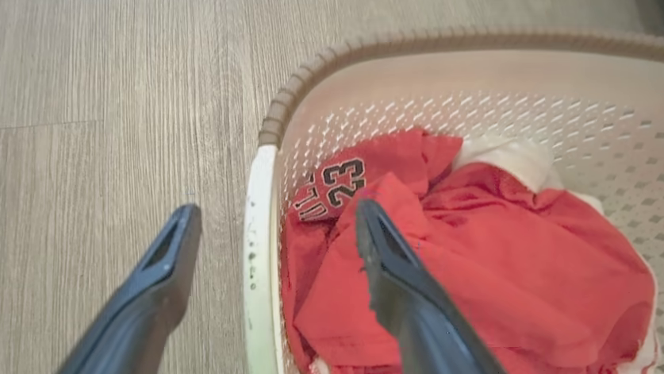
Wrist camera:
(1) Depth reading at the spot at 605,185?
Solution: ~30.0 centimetres
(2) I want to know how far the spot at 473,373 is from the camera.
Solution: ~6.3 centimetres
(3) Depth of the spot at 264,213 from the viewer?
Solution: ~16.1 centimetres
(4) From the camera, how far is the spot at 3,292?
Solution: ~26.3 centimetres
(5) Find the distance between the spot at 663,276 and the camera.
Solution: ~28.3 centimetres
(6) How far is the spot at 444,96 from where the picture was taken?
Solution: ~25.6 centimetres
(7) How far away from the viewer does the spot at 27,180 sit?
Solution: ~28.8 centimetres
